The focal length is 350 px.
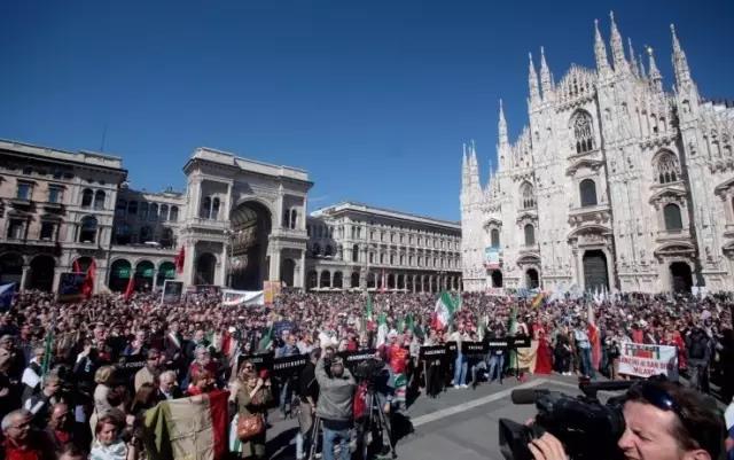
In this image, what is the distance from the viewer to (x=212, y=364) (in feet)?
18.8

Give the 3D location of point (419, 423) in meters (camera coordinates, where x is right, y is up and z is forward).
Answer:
(1.04, -3.87, 6.91)

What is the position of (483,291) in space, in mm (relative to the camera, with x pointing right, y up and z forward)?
(11845, -6302, 35219)

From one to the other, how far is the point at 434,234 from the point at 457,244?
7.50m

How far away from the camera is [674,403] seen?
1463 millimetres

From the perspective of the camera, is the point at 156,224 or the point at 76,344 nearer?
the point at 76,344

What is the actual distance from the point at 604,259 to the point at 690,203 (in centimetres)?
734

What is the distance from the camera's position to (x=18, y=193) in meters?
34.1

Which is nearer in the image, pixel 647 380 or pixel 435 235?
pixel 647 380

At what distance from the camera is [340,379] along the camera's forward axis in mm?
4848

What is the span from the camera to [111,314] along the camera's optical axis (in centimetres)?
1463

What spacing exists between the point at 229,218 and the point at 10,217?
19.6m

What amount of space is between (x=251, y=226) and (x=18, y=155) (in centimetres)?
2482

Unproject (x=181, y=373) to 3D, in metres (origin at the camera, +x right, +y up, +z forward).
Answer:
(-4.15, -3.21, 7.75)

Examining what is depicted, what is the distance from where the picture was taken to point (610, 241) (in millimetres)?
29938

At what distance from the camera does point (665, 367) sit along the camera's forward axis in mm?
8781

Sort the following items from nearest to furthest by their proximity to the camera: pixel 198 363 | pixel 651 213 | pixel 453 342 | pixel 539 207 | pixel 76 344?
pixel 198 363 → pixel 76 344 → pixel 453 342 → pixel 651 213 → pixel 539 207

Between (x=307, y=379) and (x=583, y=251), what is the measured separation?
33407mm

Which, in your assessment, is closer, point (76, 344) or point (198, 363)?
point (198, 363)

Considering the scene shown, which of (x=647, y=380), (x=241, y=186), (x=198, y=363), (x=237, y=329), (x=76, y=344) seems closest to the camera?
(x=647, y=380)

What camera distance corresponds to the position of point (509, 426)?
1.90 meters

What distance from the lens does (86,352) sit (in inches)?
242

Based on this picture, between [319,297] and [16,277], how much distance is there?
2886cm
